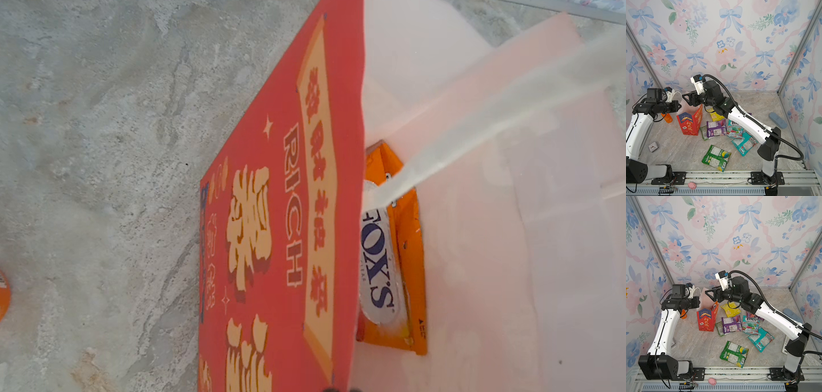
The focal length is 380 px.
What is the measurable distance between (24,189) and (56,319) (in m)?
0.098

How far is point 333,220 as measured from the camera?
102 millimetres

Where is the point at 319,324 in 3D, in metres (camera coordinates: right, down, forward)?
(0.002, 0.032, 0.102)

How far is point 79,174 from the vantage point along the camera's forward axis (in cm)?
33.4

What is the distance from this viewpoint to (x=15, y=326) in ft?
0.985

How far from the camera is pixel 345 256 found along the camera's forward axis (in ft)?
0.308

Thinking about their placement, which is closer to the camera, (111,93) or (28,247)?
(28,247)

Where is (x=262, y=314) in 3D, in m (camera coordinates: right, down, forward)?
(-0.019, 0.043, 0.152)

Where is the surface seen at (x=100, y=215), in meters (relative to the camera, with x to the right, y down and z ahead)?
(-0.171, 0.014, 0.331)

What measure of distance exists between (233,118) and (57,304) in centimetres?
19.9

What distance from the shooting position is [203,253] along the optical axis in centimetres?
30.6

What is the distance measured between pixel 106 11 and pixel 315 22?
32.2cm

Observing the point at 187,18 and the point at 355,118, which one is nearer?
the point at 355,118

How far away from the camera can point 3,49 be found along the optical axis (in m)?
0.340

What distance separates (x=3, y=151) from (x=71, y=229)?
0.253 ft

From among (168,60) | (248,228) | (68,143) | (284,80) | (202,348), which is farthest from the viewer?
(168,60)

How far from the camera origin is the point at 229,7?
406mm

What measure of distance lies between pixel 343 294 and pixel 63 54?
36.8cm

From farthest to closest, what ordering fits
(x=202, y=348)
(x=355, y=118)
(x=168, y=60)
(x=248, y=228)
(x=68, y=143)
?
(x=168, y=60) > (x=68, y=143) > (x=202, y=348) > (x=248, y=228) > (x=355, y=118)

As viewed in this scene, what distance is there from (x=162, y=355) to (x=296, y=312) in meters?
0.246

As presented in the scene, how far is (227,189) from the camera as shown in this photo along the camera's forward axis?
23.6cm

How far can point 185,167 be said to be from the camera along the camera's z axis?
1.177 ft

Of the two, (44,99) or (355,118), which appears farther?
(44,99)
